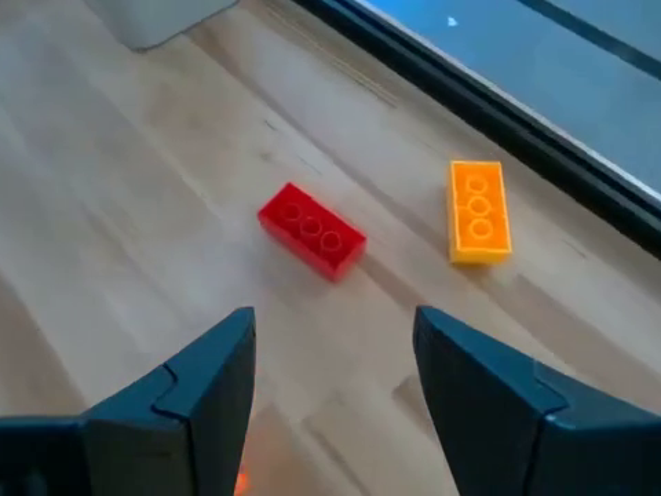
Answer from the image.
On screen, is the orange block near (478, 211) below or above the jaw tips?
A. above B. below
A. above
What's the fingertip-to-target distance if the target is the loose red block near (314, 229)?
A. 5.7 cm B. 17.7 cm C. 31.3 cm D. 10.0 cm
B. 17.7 cm
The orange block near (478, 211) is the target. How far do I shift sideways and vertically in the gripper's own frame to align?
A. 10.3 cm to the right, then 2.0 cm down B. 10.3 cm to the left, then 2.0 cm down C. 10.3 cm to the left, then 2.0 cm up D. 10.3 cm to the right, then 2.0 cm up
A. 10.3 cm to the right, then 2.0 cm down
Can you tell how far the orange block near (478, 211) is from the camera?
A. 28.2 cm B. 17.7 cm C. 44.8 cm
A. 28.2 cm
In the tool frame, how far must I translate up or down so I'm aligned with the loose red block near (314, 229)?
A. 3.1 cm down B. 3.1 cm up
A. 3.1 cm down
